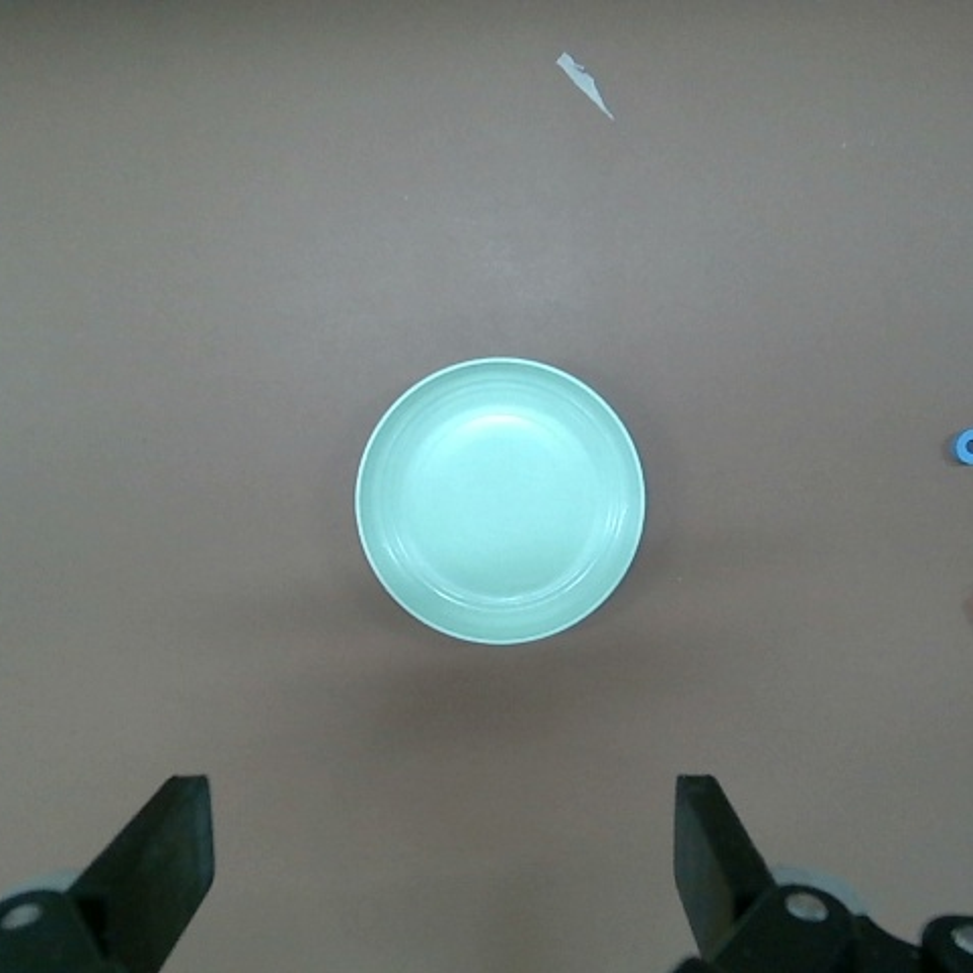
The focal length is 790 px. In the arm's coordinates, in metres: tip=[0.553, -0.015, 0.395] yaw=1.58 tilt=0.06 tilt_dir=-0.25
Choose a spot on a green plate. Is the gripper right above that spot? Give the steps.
Green plate: at (499, 475)
Spot straight below the gripper: (489, 502)
Gap right in the image ~ 0.007 m
Gap up in the image ~ 0.019 m
Image right, in the arm's axes = (cos(yaw), sin(yaw)) = (cos(1.58), sin(1.58)) = (-0.009, 1.000)
Image up, in the arm's axes = (-sin(yaw), cos(yaw)) = (-1.000, -0.009)
Move = gap right * image right + gap up * image up = 0.007 * (-0.009, 1.000) + 0.019 * (-1.000, -0.009) = (-0.019, 0.007) m
New position = tip + move = (0.553, -0.015) + (-0.019, 0.007) = (0.534, -0.008) m
Length of the move = sqrt((-0.019)**2 + 0.007**2) = 0.02025 m
Lined up (within 0.02 m)? 0.02025 >= 0.02, so no
